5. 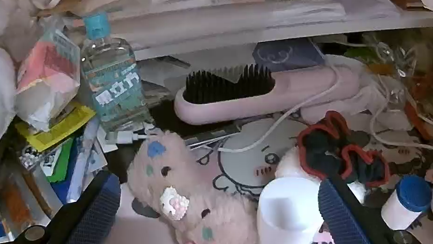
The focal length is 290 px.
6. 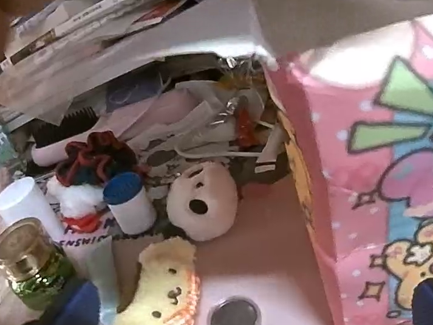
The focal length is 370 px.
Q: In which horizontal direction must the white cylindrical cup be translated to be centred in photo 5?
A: Left.
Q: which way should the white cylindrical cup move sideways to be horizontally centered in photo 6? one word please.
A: Right.
